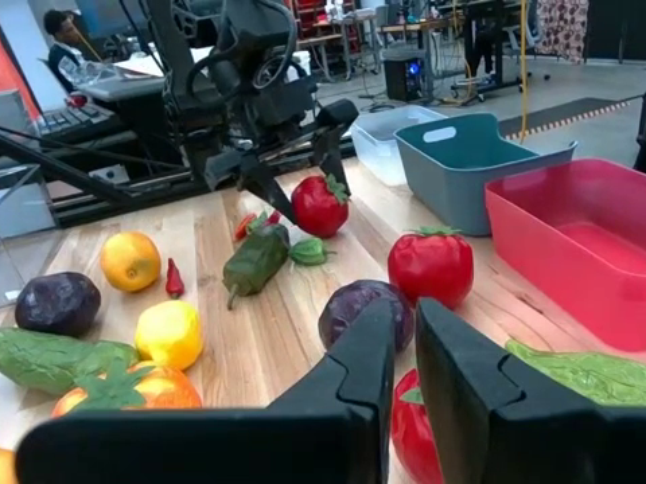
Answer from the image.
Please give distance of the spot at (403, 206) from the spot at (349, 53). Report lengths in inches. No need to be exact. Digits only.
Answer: 163
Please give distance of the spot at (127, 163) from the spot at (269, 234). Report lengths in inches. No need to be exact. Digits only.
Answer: 26
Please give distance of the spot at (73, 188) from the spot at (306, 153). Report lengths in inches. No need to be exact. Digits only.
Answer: 15
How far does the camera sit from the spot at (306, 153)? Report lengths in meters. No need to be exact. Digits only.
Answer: 0.76
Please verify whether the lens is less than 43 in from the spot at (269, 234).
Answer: Yep.
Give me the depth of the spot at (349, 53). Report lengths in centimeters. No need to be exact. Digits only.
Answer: 426
